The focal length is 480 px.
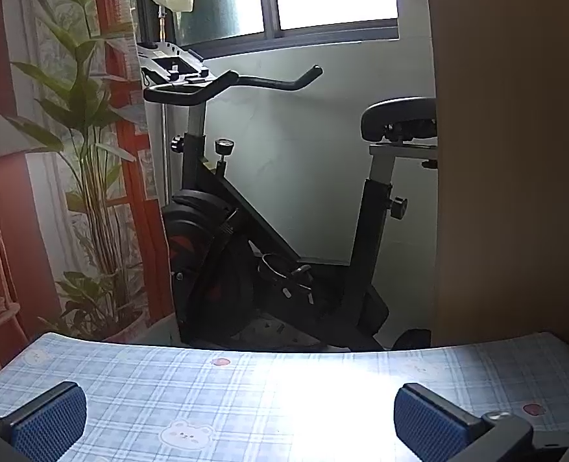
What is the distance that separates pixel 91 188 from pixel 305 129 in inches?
27.49

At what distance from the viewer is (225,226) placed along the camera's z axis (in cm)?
139.0

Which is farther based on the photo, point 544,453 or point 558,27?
point 558,27

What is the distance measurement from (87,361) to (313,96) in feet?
3.564

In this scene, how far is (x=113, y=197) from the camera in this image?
4.091 ft

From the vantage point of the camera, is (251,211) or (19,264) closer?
(19,264)

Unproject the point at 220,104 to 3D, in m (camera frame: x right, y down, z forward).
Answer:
(-0.212, -0.436, 1.624)

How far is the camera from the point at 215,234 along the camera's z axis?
1411 millimetres

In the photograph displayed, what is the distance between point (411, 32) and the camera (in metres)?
1.482

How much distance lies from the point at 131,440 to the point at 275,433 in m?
0.174

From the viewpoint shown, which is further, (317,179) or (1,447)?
(317,179)

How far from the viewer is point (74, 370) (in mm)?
672

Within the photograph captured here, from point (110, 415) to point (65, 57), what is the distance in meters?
0.902

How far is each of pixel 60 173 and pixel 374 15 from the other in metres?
1.281

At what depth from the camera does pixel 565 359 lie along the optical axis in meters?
0.630

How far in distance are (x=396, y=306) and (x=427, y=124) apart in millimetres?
652

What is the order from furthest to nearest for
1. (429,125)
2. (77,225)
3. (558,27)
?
(77,225), (429,125), (558,27)

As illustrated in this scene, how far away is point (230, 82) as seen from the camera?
1.331m

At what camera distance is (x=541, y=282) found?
699 millimetres

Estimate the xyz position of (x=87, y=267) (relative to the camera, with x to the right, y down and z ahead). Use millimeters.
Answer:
(-513, 91, 1195)

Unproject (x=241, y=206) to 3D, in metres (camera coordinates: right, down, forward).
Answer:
(-0.122, -0.071, 1.388)

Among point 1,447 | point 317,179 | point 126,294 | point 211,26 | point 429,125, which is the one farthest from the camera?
point 211,26

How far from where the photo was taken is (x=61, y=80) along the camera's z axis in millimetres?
1069
